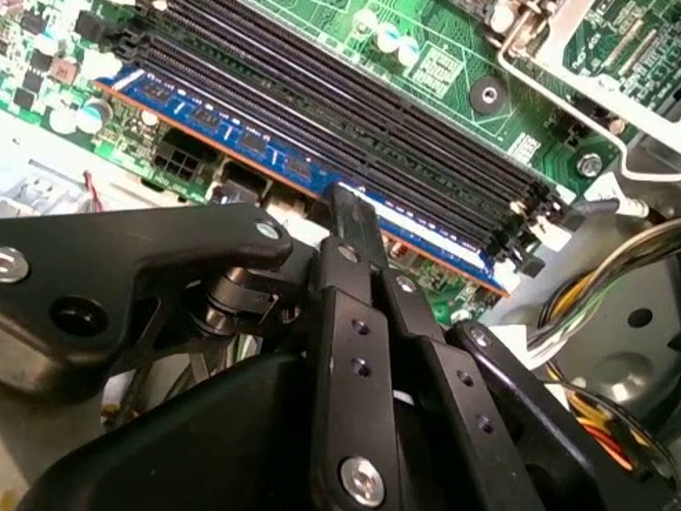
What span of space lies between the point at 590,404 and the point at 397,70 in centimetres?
14.1

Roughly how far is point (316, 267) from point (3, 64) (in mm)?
124

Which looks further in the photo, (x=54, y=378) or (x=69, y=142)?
(x=69, y=142)

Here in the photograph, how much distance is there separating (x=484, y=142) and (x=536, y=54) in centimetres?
3.0

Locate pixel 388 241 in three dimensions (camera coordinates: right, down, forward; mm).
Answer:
(16, -5, 187)

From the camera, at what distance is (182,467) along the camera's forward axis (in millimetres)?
62

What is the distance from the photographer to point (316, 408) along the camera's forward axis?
0.237ft

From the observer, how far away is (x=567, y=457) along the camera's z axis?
0.10 meters

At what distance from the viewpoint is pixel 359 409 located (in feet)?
0.24

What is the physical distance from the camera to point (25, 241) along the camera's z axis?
72mm

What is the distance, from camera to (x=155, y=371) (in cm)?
23.8

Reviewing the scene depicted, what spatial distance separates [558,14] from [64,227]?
145 mm

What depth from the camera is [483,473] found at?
7.5 cm

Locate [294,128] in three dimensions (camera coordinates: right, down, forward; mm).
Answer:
(-15, -40, 171)

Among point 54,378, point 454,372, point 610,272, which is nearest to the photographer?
point 54,378

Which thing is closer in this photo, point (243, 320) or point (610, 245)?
point (243, 320)

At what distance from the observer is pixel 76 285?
70 millimetres

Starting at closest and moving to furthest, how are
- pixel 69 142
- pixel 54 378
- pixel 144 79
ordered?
pixel 54 378 → pixel 144 79 → pixel 69 142

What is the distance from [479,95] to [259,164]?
0.07 metres

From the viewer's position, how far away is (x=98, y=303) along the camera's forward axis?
0.229ft

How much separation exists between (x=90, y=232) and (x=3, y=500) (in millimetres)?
37

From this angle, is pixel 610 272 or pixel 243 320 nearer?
pixel 243 320

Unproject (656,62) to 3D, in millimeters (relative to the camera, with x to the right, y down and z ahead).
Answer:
(99, -60, 171)
